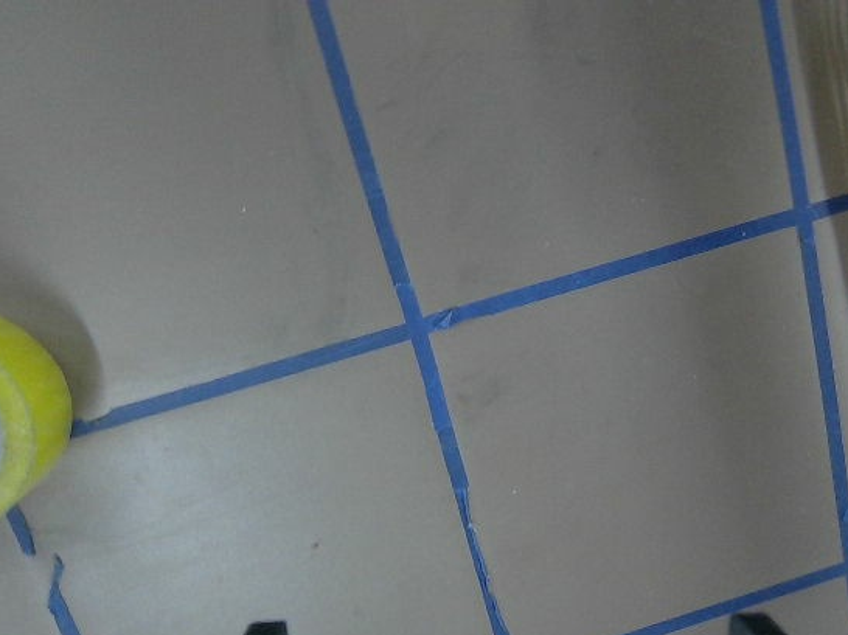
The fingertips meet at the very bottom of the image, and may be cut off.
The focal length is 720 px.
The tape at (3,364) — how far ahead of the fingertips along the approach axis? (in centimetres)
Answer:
19.0 cm
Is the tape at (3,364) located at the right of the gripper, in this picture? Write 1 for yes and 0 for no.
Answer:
0
